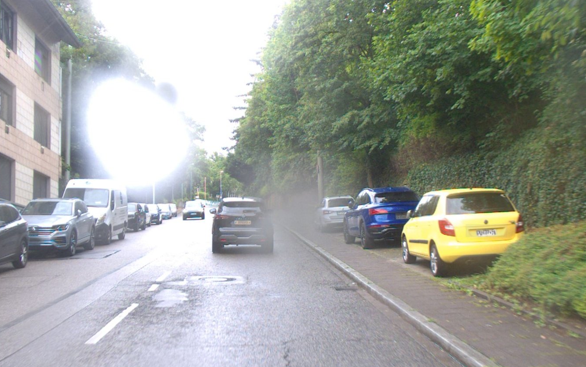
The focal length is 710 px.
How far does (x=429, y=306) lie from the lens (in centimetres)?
952

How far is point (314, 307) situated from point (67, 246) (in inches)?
497

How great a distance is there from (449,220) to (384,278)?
155 centimetres

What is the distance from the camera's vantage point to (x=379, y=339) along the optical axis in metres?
7.78

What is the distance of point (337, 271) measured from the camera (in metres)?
15.6

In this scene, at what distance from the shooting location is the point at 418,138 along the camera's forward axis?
26.1 metres

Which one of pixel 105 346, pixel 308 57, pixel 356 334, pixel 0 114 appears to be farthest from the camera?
pixel 308 57

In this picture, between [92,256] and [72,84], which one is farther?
[72,84]

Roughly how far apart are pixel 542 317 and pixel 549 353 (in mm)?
1755

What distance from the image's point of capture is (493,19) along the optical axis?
12.1 metres

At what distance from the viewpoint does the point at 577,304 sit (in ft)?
24.5

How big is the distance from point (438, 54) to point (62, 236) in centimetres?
1161

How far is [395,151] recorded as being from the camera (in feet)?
104

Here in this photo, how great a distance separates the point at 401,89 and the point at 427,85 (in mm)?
1525

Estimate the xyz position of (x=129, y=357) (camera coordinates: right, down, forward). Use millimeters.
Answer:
(-1598, 1619, 6849)

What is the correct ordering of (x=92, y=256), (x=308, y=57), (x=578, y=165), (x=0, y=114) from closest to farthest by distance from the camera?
(x=578, y=165) → (x=92, y=256) → (x=0, y=114) → (x=308, y=57)

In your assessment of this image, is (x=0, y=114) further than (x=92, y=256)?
Yes

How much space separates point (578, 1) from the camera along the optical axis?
8.38 meters

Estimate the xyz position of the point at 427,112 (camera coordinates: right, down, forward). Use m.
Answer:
(4.24, -2.14, 22.51)

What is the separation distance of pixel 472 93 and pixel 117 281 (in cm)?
1013

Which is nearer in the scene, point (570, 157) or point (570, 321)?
point (570, 321)

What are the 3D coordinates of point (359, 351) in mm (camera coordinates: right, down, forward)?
(671, 1610, 7116)

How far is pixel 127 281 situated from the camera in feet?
43.8
